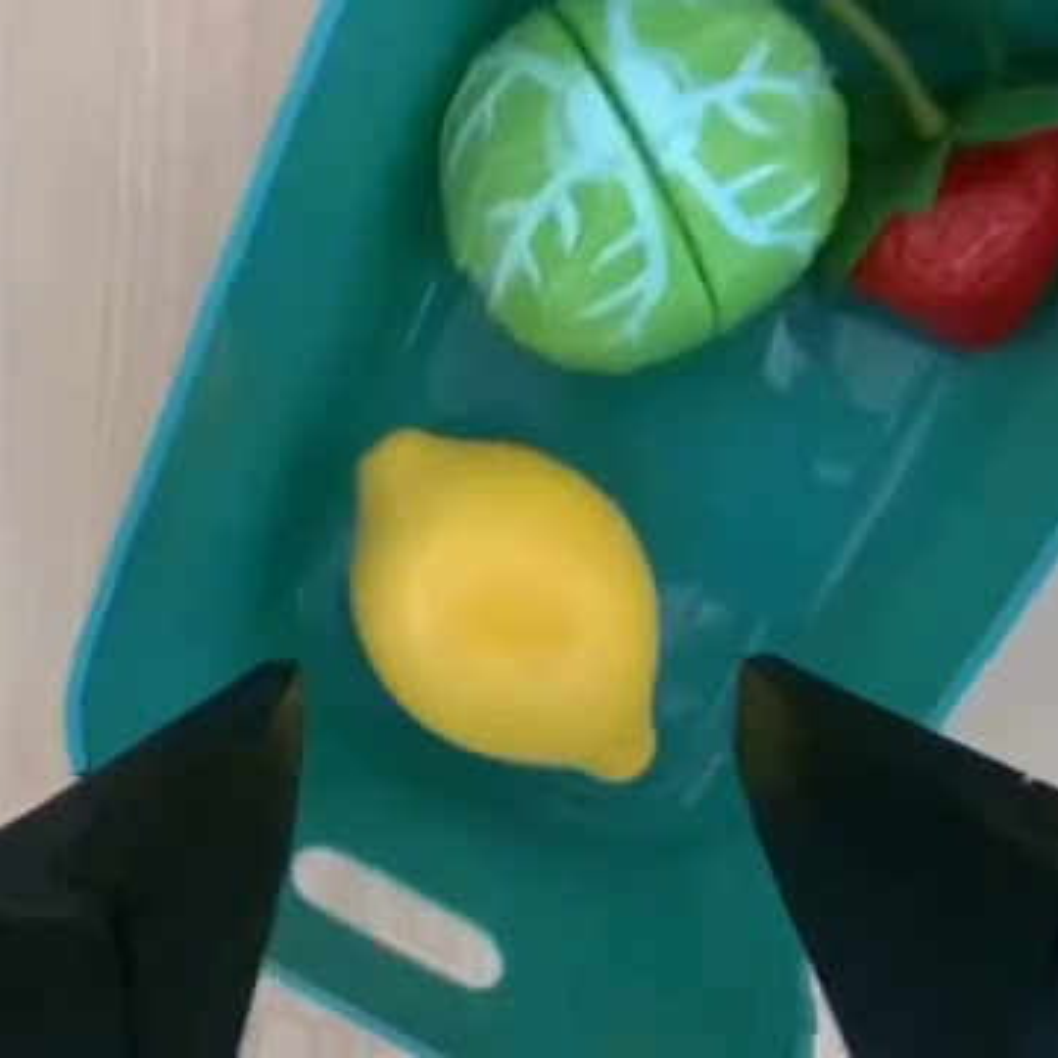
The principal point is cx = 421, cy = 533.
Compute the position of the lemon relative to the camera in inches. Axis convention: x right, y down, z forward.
(0.4, 0.4, 4.8)

